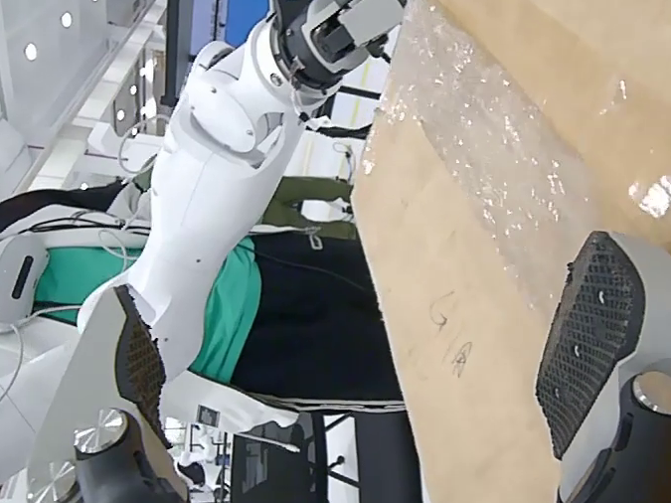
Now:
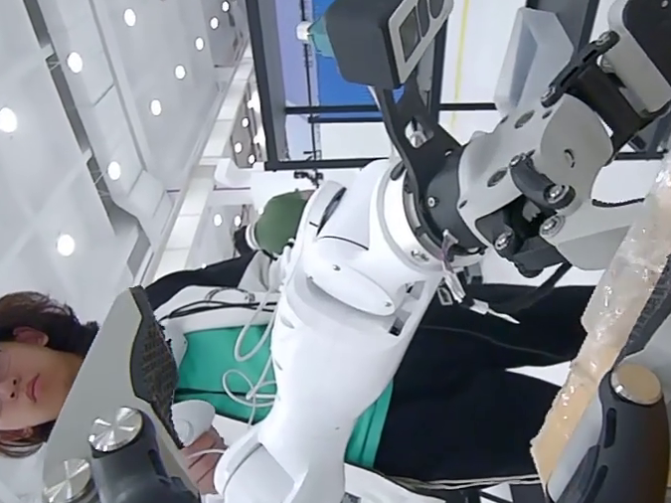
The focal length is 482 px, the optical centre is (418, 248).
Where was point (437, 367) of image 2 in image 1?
[305, 297]
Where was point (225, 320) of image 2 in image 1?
[91, 239]
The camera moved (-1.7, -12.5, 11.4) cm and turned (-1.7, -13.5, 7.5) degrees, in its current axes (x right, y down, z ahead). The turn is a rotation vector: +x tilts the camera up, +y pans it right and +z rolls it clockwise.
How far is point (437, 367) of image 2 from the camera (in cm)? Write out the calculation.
In image 1: (305, 297)
Lens distortion: small
Corrected for the turn = (305, 297) rotated by (1.7, 13.5, -7.5) degrees = (427, 288)
Shift in y = 288 - 367 = -79 px
Pixels from centre = 288 - 248 = 40 px
Depth = (focal length × move down - pixels from centre × move ahead) / shift = (482 × (-12.5) - 40 × 11.4) / (-79) = (-6025 - 456) / (-79) = -6481 / (-79) = 82.0 cm
